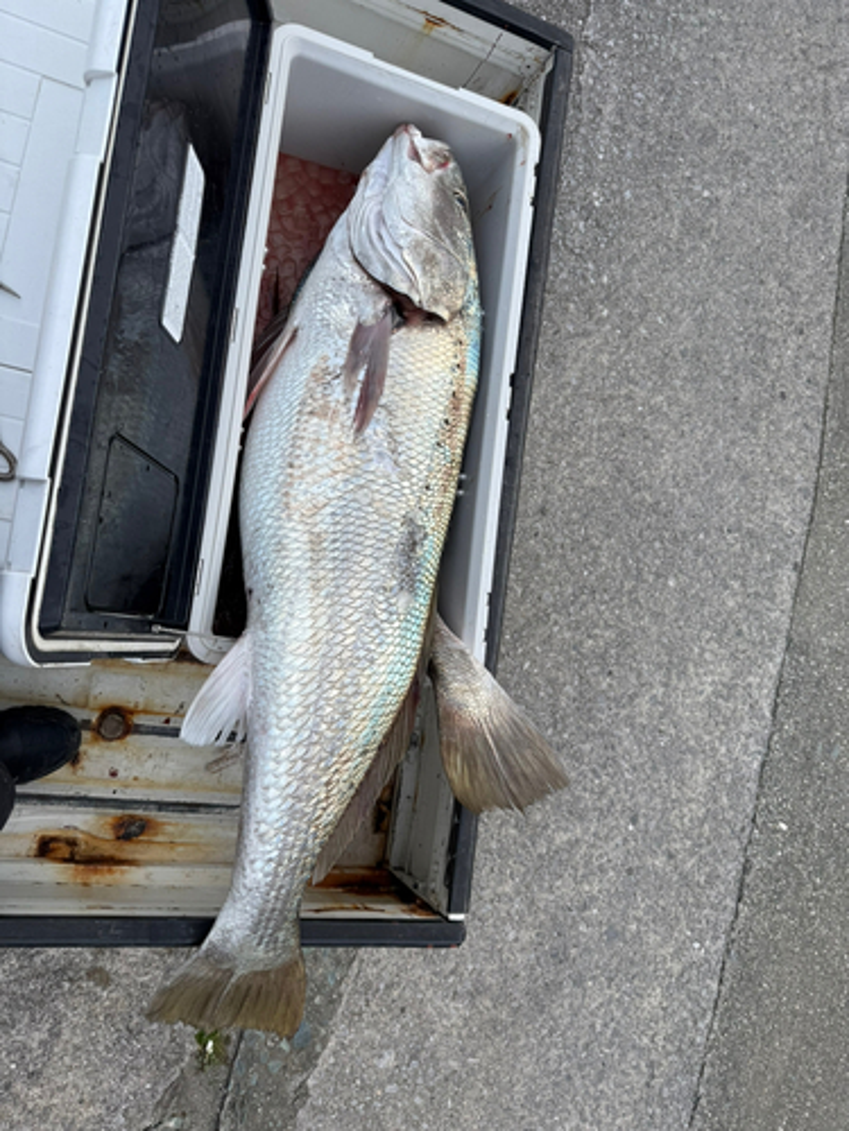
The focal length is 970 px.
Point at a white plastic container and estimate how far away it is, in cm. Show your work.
Position in the image: (501, 216)
Opposite edges: (392, 66), (469, 645)
Size in pixels = √((469 - 392)² + (645 - 66)²) = 584 px
Real size ≈ 75.0 cm
Depth = focal length · real size / size in pixels = 970 · 75.0 / 584 = 124.6 cm
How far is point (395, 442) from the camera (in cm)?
115.2
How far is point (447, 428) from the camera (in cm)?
119.1
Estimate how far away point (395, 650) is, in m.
1.132
